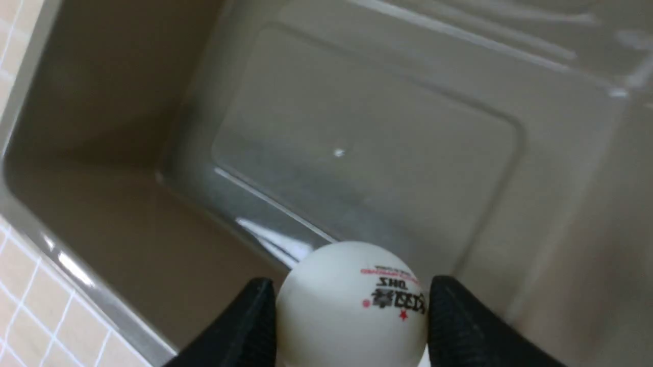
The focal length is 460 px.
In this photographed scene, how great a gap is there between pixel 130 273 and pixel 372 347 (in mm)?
150

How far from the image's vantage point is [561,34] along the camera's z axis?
21.4 cm

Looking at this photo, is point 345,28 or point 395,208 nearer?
point 395,208

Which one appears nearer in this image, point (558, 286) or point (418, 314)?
point (418, 314)

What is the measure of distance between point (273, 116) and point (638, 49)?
18.9cm

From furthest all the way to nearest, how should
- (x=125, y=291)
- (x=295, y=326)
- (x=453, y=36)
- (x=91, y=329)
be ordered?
(x=91, y=329)
(x=453, y=36)
(x=125, y=291)
(x=295, y=326)

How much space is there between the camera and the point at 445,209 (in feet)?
0.771

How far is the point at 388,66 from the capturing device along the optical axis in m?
0.255

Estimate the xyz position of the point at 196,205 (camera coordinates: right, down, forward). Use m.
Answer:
(-0.089, 0.008, 0.293)

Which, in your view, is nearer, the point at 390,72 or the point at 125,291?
the point at 125,291

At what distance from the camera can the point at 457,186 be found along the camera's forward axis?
9.18 inches

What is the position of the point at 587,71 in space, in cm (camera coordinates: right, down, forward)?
(11.5, -5.5, 21.3)

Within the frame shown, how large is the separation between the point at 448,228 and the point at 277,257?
3.96 inches

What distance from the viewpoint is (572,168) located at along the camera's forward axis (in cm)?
21.2

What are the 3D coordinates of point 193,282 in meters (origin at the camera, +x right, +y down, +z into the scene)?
(-0.069, 0.044, 0.223)

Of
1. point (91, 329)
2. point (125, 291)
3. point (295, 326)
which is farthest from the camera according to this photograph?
point (91, 329)

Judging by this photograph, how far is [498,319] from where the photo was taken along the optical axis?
91mm

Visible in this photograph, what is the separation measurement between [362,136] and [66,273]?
16.1 cm

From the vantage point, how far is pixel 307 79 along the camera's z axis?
0.276 m

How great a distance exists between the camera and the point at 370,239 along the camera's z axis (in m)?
0.251

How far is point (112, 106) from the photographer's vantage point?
0.280 metres

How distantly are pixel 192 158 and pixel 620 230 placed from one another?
246 millimetres

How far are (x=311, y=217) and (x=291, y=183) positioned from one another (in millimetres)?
25
